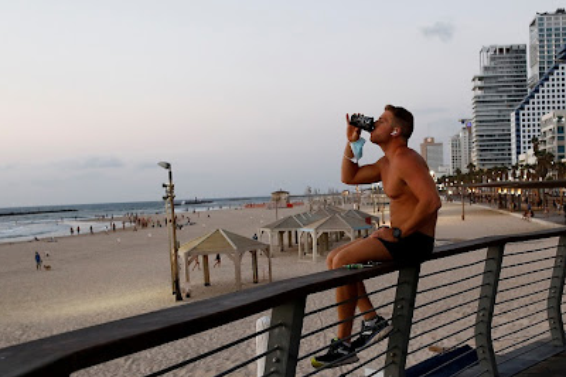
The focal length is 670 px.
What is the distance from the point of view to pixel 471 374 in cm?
471

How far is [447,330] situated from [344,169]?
465 inches

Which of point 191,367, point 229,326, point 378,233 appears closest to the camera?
point 378,233

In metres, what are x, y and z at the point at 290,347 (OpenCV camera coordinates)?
(0.03, 0.59, 2.47)

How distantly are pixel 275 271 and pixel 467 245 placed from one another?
83.2 feet

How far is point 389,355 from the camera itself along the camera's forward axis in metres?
3.53

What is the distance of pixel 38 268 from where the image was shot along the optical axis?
38.0 metres

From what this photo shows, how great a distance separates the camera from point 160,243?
53379mm

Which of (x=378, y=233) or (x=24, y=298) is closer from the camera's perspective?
(x=378, y=233)

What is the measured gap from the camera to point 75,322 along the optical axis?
65.2ft

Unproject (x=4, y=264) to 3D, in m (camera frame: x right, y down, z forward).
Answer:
(-16.61, 4.67, 42.29)

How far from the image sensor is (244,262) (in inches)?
1333

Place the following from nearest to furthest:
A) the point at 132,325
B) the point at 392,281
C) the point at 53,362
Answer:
the point at 53,362 → the point at 132,325 → the point at 392,281

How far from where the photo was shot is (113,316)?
65.6ft

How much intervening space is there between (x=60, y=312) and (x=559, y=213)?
50.4m

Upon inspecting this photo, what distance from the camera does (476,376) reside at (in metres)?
4.59

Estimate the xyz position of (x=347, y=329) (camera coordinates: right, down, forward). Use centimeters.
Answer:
(39, 86, 402)

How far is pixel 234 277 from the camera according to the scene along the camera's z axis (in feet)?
94.2

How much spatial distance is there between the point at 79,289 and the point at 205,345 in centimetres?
1412

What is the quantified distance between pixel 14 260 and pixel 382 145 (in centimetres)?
4446

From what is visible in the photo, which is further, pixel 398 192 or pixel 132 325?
pixel 398 192

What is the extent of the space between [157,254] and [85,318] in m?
22.3

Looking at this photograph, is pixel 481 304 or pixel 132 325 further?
pixel 481 304
